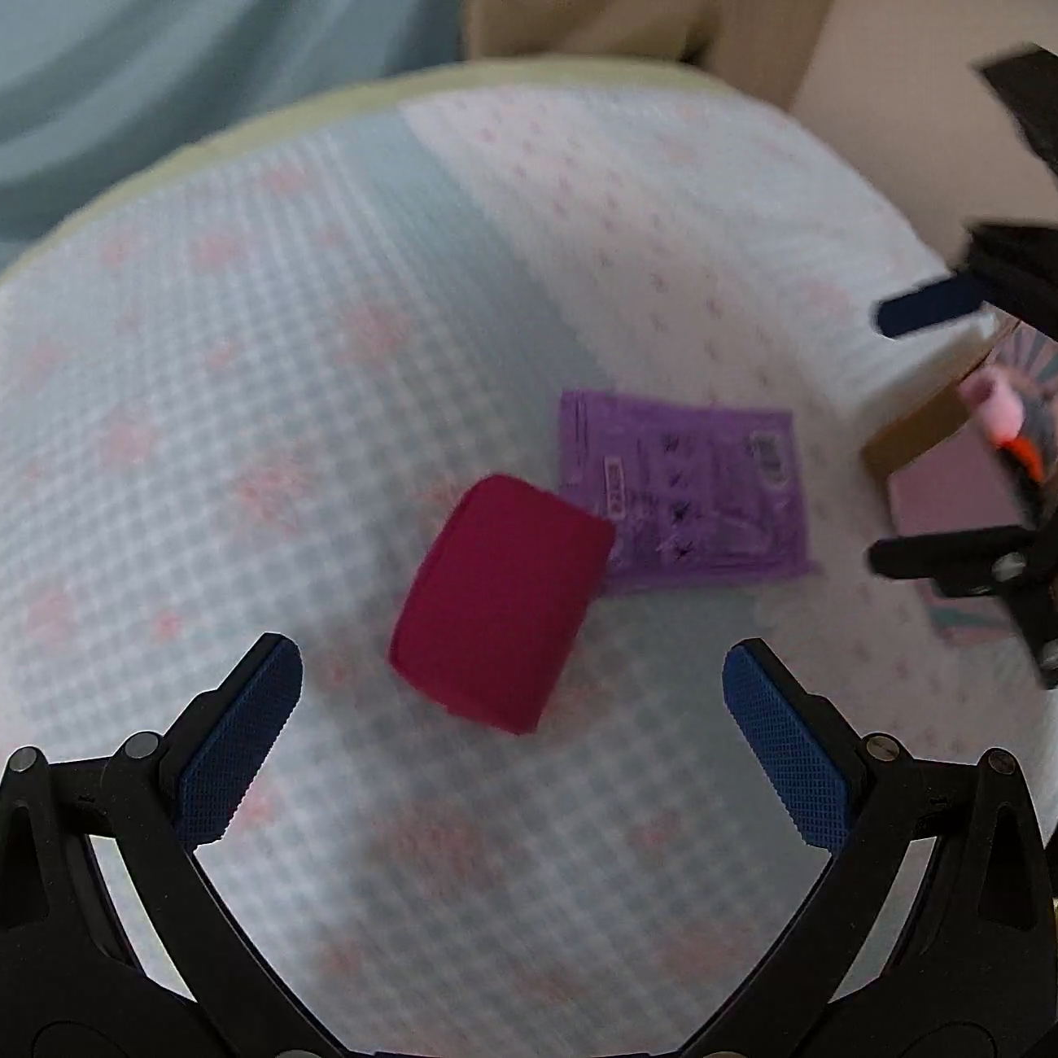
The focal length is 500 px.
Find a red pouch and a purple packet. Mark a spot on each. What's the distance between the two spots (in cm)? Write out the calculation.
Red pouch: pixel (507, 582), depth ~ 20.3 cm
Purple packet: pixel (701, 494), depth ~ 26.7 cm
Difference across the image ~ 11.5 cm
Depth difference = 26.7 - 20.3 = 6.4 cm
Total distance = sqrt(difference across the image**2 + depth difference**2) = sqrt(11.5**2 + 6.4**2) = 13.2 cm
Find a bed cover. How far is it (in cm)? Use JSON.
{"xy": [213, 420], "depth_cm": 25.7}
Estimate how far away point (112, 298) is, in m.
0.285
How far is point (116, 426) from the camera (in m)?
0.249
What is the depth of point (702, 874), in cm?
19.1
